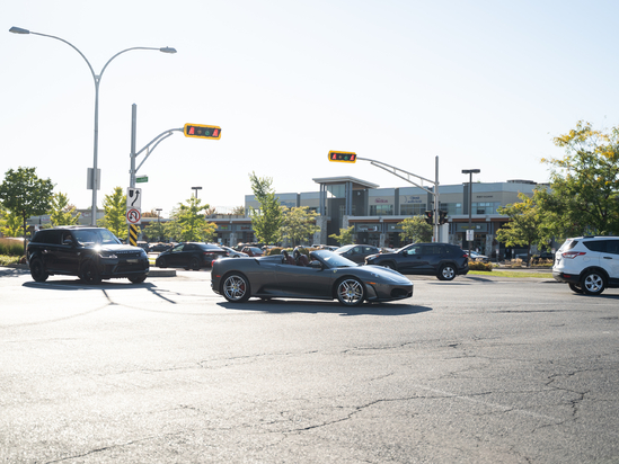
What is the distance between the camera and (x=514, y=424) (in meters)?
4.18

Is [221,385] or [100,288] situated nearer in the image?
[221,385]

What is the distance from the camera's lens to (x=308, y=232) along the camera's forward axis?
226ft

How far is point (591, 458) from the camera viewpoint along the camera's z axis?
3510 millimetres

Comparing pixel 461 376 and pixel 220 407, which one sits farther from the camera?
pixel 461 376

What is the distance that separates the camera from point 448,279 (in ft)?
77.8

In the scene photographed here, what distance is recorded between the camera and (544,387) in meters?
5.22

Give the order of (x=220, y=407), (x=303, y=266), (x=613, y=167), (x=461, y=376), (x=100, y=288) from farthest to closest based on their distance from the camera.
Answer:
(x=613, y=167)
(x=100, y=288)
(x=303, y=266)
(x=461, y=376)
(x=220, y=407)

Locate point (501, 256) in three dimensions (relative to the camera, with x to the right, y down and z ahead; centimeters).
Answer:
(2378, 301, 6871)

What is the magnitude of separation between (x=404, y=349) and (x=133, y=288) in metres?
11.0

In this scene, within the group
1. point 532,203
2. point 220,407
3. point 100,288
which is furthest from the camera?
point 532,203

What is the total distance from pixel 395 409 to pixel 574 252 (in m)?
13.2

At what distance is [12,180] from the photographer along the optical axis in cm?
3393

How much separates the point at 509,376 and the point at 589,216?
99.0ft

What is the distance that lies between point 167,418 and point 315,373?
1.90 meters

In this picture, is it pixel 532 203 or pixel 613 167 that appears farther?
pixel 532 203

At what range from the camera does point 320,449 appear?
364 cm

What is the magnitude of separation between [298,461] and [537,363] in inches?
154

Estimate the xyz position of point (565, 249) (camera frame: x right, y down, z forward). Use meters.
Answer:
(7.45, 0.51, 16.08)

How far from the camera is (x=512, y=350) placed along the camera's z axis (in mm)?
7053

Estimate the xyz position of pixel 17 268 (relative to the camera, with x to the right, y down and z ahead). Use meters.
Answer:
(-13.83, 1.74, 26.75)

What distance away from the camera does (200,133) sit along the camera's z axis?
22937mm

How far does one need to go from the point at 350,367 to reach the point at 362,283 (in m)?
5.79
